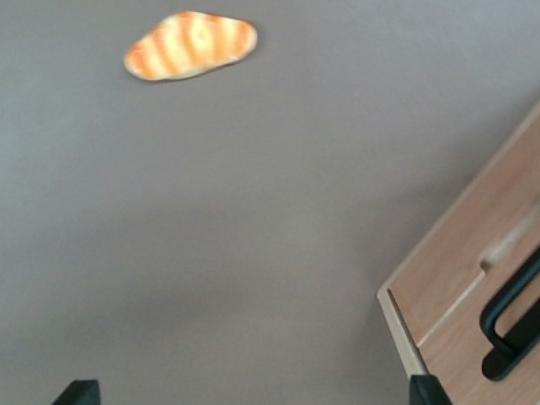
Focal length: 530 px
Measured against the claw, the orange striped bread roll lies left.
The gripper's remaining advance to be level with the orange striped bread roll is 39.5cm.
